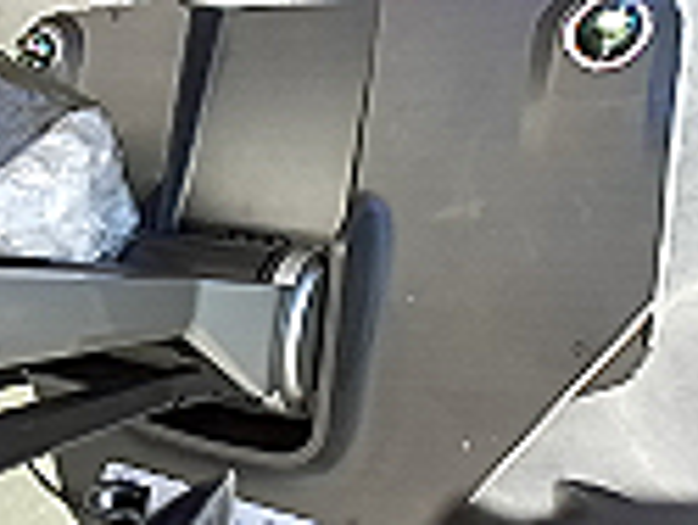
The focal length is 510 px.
In this picture, how far from the camera is the spot at pixel (399, 276)? Reply in plain English.
That's 15.5 inches.
How far is the spot at pixel (667, 343) from where the picture was taken? Reply in plain English.
About 23.2 inches from the camera.
farther from camera: the spot at pixel (583, 337) or the spot at pixel (36, 438)? Reply in plain English.
The spot at pixel (583, 337), I'd say.
